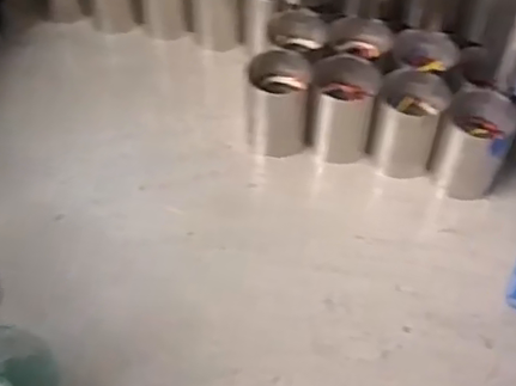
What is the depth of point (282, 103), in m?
1.254
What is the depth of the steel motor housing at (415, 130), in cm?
128.0
